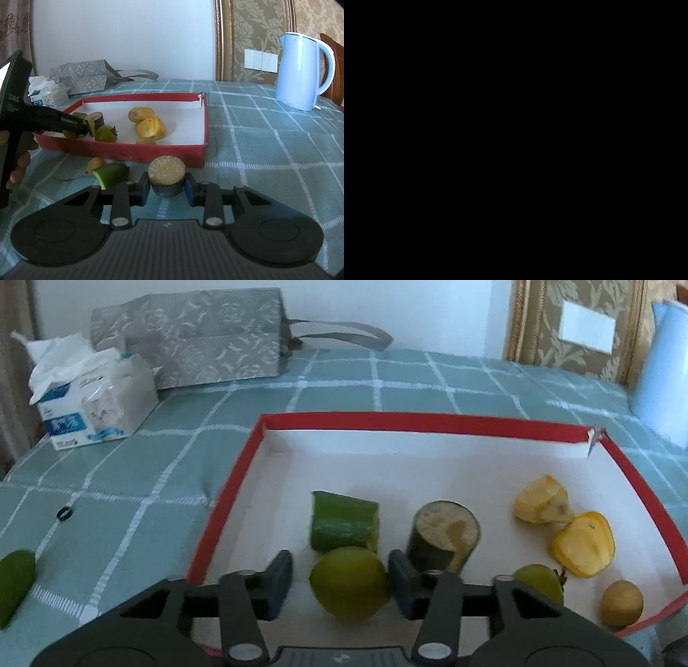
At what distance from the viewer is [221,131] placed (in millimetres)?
275

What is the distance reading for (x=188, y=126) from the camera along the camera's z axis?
0.29 m

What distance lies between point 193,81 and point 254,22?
1.389 feet

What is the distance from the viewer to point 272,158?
0.664 feet

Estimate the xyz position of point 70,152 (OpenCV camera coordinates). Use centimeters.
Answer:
(-16.1, 2.6, 23.4)

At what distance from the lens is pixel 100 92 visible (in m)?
0.54

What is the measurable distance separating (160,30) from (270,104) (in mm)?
613

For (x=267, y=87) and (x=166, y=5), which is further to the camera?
(x=166, y=5)

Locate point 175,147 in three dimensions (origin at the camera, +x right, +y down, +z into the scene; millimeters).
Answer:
(10, 13, 188)

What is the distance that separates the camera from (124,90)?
52.4 cm

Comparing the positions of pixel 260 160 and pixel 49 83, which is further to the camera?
pixel 49 83

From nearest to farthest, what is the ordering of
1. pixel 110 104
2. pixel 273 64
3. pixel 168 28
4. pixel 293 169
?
pixel 293 169 → pixel 110 104 → pixel 273 64 → pixel 168 28

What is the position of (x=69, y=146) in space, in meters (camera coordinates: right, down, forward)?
(-0.157, 0.016, 0.225)

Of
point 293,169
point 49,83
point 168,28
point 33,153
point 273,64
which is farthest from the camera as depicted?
point 168,28

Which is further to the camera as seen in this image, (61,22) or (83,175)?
(61,22)

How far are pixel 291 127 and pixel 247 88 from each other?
0.28 meters

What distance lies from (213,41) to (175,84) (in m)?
0.31

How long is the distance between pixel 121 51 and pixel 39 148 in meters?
0.69

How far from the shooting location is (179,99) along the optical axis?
354 mm

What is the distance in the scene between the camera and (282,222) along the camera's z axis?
0.151 ft

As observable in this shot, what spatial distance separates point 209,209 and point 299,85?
1.639 feet

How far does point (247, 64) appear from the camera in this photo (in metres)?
0.61

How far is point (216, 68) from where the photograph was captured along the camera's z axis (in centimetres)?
64.1
